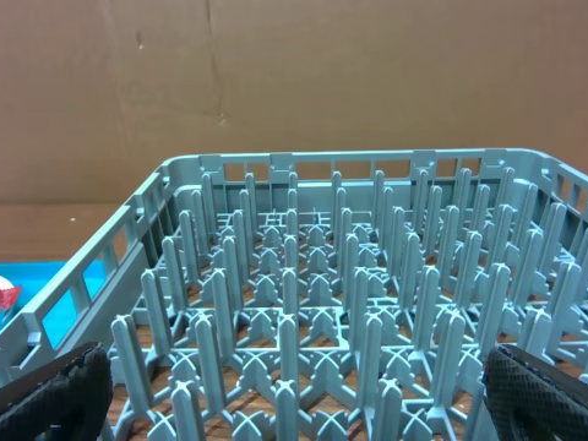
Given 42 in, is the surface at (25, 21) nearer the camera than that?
Yep
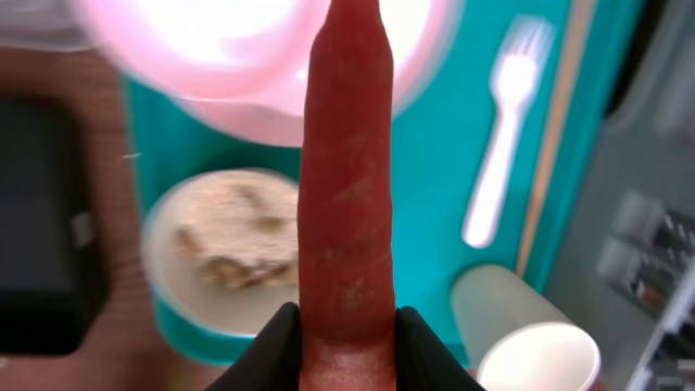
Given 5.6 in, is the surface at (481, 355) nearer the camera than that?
Nope
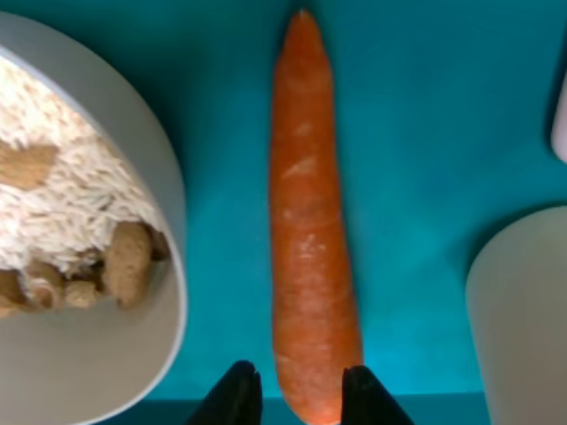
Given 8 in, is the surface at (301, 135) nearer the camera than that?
Yep
